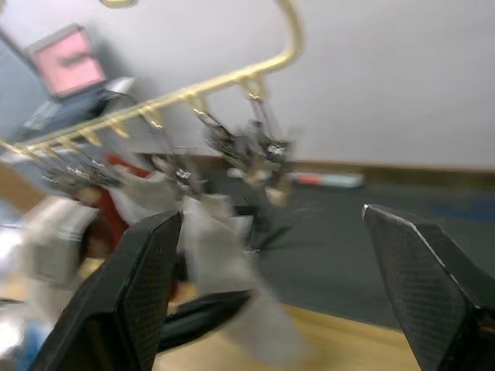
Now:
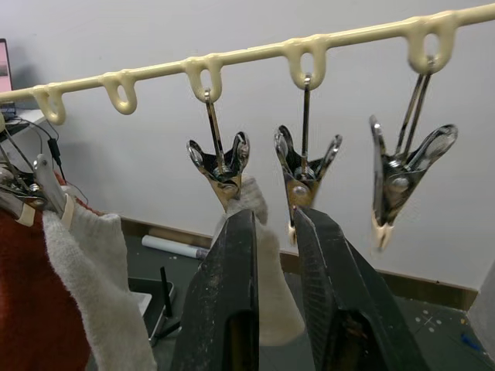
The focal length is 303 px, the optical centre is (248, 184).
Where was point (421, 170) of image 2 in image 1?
moved
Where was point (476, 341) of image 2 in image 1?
out of view
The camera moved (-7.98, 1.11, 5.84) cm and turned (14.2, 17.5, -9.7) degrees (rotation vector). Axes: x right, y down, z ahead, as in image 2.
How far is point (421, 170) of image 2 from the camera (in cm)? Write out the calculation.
Match in image 1: it moved, so can't triangulate
Depth by eye ≈ 17.9 cm
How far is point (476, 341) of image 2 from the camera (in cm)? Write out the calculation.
Match in image 1: out of view, so can't triangulate
Depth by eye ≈ 90.9 cm
